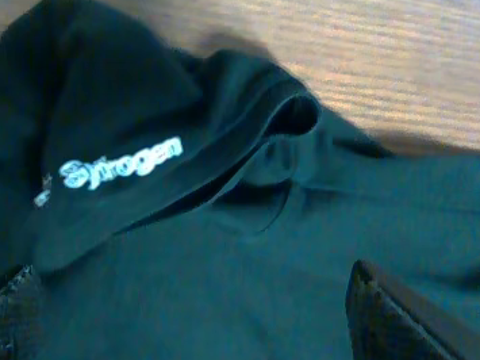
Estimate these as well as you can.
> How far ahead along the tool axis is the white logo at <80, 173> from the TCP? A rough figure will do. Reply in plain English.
6 cm along the approach axis.
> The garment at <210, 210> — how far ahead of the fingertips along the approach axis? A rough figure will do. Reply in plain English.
It's 9 cm.
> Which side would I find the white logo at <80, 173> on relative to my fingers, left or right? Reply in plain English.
Going by the photo, left.
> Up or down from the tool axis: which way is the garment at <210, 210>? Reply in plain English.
Move the gripper down.
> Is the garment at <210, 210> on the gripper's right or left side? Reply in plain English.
Going by the photo, right.
